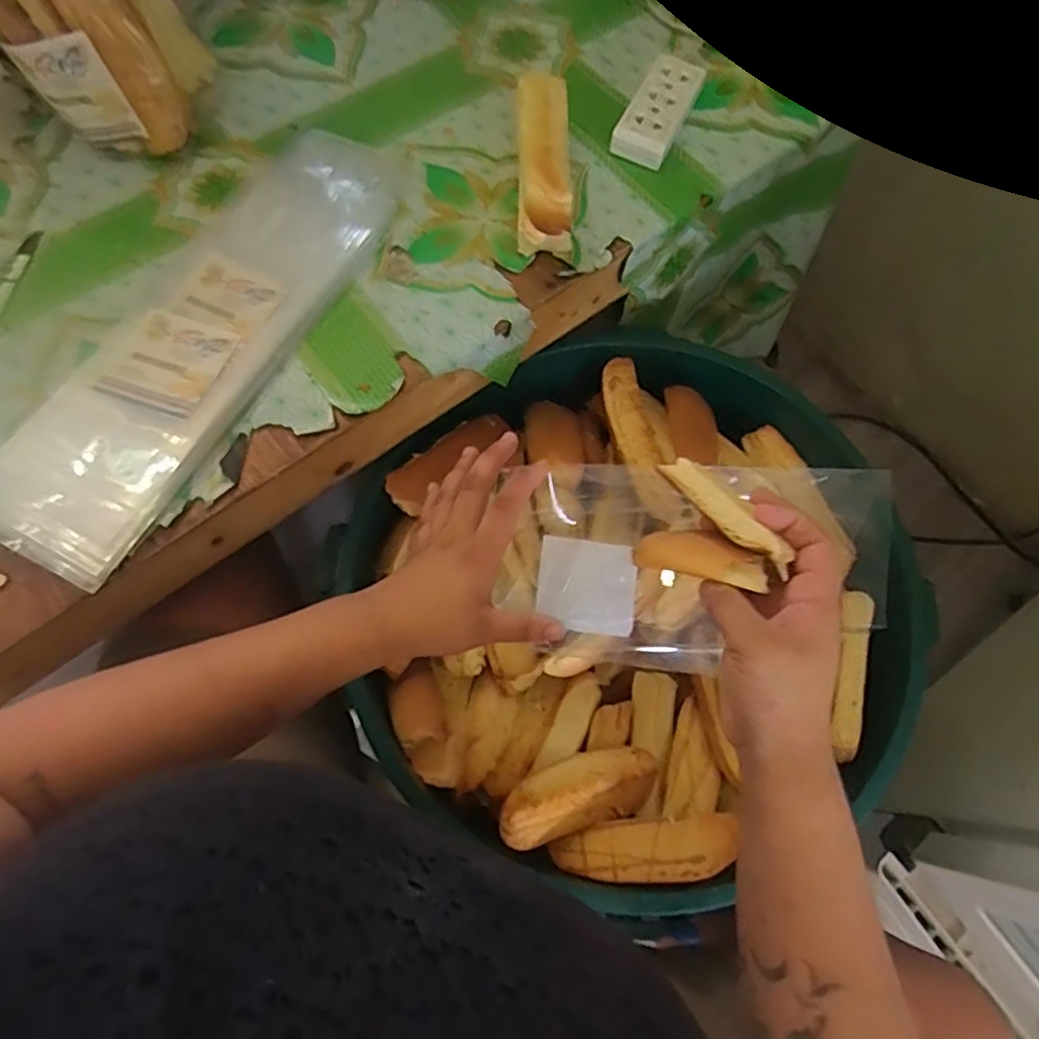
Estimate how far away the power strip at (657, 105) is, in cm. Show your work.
Endpoints: (684, 59), (629, 162)
Real size ≈ 9.5 cm
Size in pixels = √((684 − 629)² + (162 − 59)²) = 117 px
Focal length ≈ 670 px
Depth = focal length × real size ÷ size in pixels = 670 × 9.5 ÷ 117 = 54.4 cm
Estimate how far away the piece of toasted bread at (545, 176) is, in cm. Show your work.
Endpoints: (544, 70), (546, 252)
Real size ≈ 13.7 cm
Size in pixels = √((546 − 544)² + (252 − 70)²) = 182 px
Depth = focal length × real size ÷ size in pixels = 670 × 13.7 ÷ 182 = 50.4 cm
